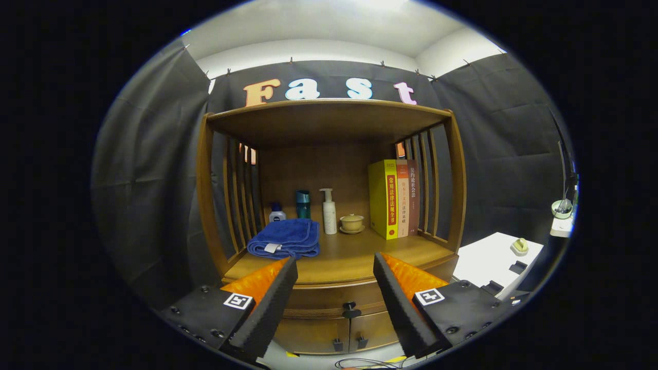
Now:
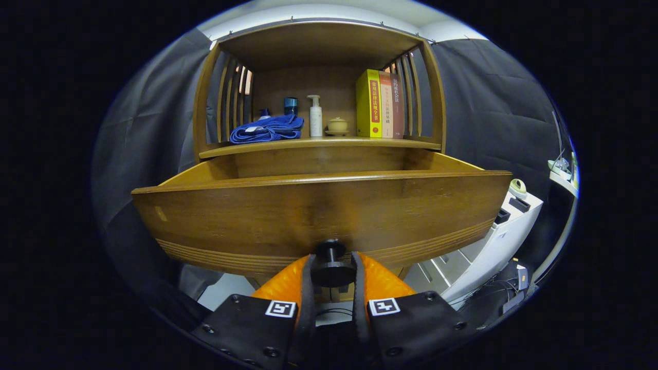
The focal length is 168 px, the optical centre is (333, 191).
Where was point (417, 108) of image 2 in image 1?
[435, 209]
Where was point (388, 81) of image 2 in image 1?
[406, 173]
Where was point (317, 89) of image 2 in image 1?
[329, 177]
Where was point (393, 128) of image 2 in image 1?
[408, 226]
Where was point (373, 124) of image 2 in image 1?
[389, 227]
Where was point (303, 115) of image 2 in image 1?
[316, 211]
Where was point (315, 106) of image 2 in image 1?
[328, 201]
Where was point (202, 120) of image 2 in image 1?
[215, 242]
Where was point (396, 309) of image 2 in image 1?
on the gripper
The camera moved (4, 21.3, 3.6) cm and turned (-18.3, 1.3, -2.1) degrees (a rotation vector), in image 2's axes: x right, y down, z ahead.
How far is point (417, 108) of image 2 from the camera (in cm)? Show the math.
Same point in image 1: (435, 209)
Lens distortion: too large to triangulate
Depth by eye ≈ 38.9 cm
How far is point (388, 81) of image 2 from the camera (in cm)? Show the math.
Same point in image 1: (406, 173)
Lens distortion: too large to triangulate
Depth by eye ≈ 42.6 cm
